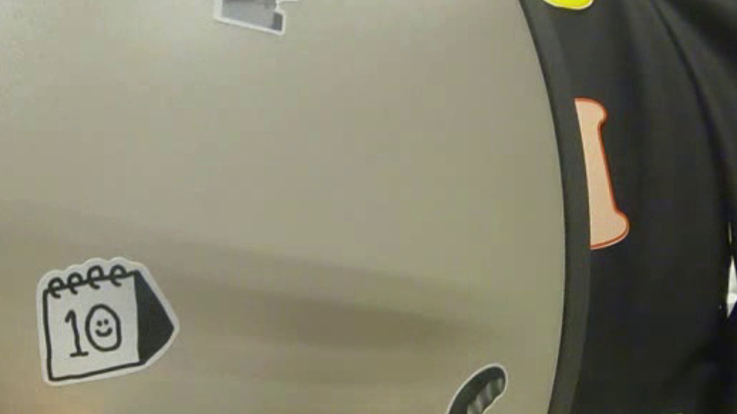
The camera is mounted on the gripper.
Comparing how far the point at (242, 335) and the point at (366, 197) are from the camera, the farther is the point at (366, 197).
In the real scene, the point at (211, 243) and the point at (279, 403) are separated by 7.4 centimetres, point to point.
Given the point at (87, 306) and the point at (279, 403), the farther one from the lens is the point at (279, 403).
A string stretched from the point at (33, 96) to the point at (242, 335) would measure 11.6 centimetres.
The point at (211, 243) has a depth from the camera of 13.9 centimetres.
